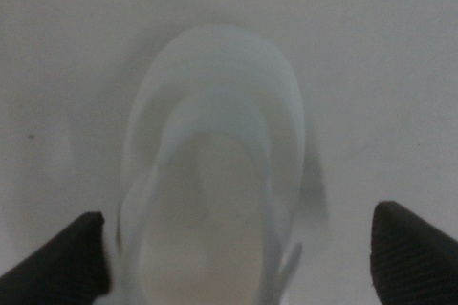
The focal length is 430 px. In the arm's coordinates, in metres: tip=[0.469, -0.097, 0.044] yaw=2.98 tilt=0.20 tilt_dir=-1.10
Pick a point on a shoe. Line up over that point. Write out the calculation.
Shoe: pixel (213, 181)
Where the gripper would land: (251, 212)
Error right in the picture ≈ -0.012 m
Error up in the picture ≈ 0.011 m
Picture right, in the arm's axes = (cos(yaw), sin(yaw)) = (cos(2.98), sin(2.98)) = (-0.987, 0.161)
Picture up, in the arm's axes = (-sin(yaw), cos(yaw)) = (-0.161, -0.987)
Move = error right · picture right + error up · picture up = -0.012 · (-0.987, 0.161) + 0.011 · (-0.161, -0.987) = (0.010, -0.013) m
Goal = tip + move = (0.469, -0.097) + (0.010, -0.013) = (0.479, -0.110) m
Distance to move = √(0.010² + (-0.013)²) = 0.016 m
Lined up already (within 0.02 m)? 0.016 < 0.02, so yes
